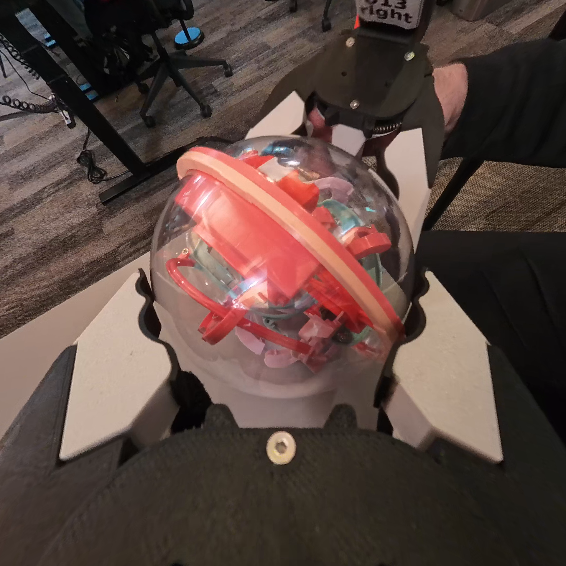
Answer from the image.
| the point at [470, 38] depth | 136.3cm. |
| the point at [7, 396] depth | 27.3cm. |
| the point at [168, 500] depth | 4.2cm. |
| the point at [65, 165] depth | 155.4cm. |
